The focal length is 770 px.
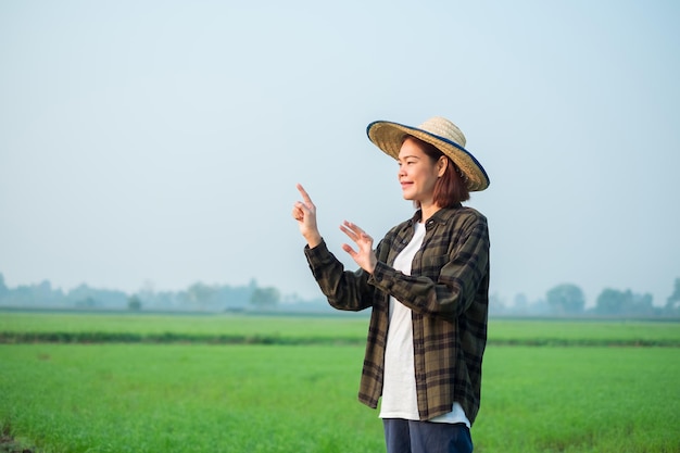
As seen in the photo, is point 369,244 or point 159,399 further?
point 159,399

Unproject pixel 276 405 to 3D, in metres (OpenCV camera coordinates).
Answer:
(-0.86, 2.44, 10.48)

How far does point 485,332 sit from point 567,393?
32.5 ft

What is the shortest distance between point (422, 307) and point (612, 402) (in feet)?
29.0

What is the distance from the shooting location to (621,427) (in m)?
8.12

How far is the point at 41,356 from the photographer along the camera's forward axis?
57.9 feet

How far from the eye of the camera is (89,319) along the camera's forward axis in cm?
3956

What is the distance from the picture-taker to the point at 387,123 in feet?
9.30

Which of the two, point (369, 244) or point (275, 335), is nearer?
point (369, 244)

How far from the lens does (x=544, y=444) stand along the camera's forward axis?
7.57m

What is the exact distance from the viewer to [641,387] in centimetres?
1232

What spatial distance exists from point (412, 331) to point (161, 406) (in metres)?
7.58

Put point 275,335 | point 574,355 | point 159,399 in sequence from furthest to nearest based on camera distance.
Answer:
point 275,335
point 574,355
point 159,399

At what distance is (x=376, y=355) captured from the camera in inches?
105

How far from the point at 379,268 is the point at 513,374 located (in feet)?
46.1

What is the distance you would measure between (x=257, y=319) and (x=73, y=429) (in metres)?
55.8

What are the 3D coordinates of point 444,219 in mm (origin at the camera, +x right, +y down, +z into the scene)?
(358, -22, 2631)

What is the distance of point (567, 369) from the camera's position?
1681cm

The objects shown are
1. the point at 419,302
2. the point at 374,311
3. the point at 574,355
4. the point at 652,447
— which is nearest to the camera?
the point at 419,302

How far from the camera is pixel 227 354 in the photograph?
20516 mm

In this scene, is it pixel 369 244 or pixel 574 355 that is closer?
pixel 369 244

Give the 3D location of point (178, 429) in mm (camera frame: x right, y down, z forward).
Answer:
(-1584, 1995, 7570)

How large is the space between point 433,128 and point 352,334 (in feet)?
98.0
